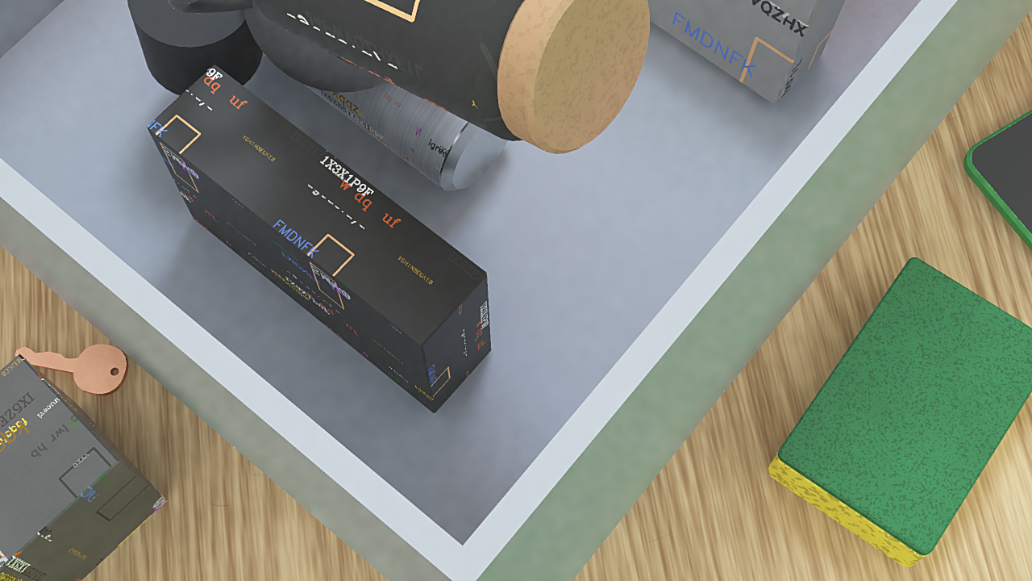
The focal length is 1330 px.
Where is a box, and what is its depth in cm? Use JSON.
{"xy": [326, 237], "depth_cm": 54.3}
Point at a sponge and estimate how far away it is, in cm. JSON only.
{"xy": [910, 413], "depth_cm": 56.7}
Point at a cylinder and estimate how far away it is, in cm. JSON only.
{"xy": [193, 43], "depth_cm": 57.8}
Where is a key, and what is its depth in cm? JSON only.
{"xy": [86, 367], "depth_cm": 61.7}
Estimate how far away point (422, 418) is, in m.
0.605
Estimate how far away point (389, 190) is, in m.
0.647
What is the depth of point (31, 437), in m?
0.534
